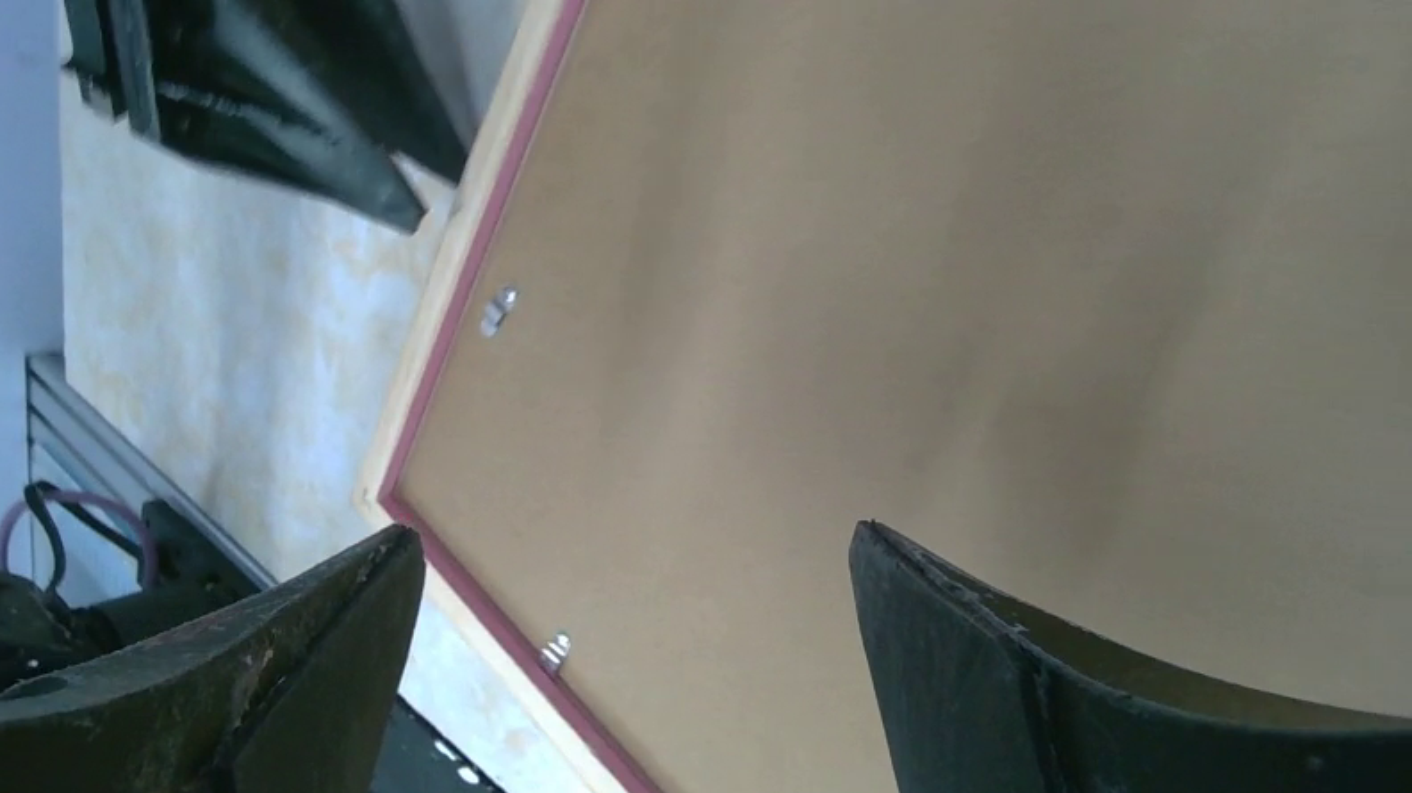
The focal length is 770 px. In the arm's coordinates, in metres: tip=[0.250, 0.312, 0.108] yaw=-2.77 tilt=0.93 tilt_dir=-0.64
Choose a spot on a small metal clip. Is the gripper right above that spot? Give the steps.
Small metal clip: pixel (553, 654)
Going straight down, the gripper lands at: (819, 475)
Offset right in the image ≈ -0.101 m
Offset up in the image ≈ -0.079 m
Image right, in the arm's axes = (cos(yaw), sin(yaw)) = (cos(-2.77), sin(-2.77)) = (-0.932, -0.363)
Image up, in the arm's axes = (-sin(yaw), cos(yaw)) = (0.363, -0.932)
Move = offset right × image right + offset up × image up = -0.101 × (-0.932, -0.363) + (-0.079) × (0.363, -0.932) = (0.065, 0.110) m
Target = tip + move = (0.250, 0.312) + (0.065, 0.110) = (0.315, 0.422) m
Length of the move = √(0.065² + 0.110²) = 0.128 m
Lined up (within 0.02 m)? 0.128 ≥ 0.02, so no
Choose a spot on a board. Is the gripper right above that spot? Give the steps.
Board: pixel (958, 266)
Going straight down, the gripper lands at: (819, 475)
Offset right in the image ≈ 0.036 m
Offset up in the image ≈ 0.057 m
Image right, in the arm's axes = (cos(yaw), sin(yaw)) = (cos(-2.77), sin(-2.77)) = (-0.932, -0.363)
Image up, in the arm's axes = (-sin(yaw), cos(yaw)) = (0.363, -0.932)
Move = offset right × image right + offset up × image up = 0.036 × (-0.932, -0.363) + 0.057 × (0.363, -0.932) = (-0.013, -0.066) m
Target = tip + move = (0.250, 0.312) + (-0.013, -0.066) = (0.237, 0.246) m
Length of the move = √((-0.013)² + (-0.066)²) = 0.067 m
Lined up (within 0.02 m)? 0.067 ≥ 0.02, so no
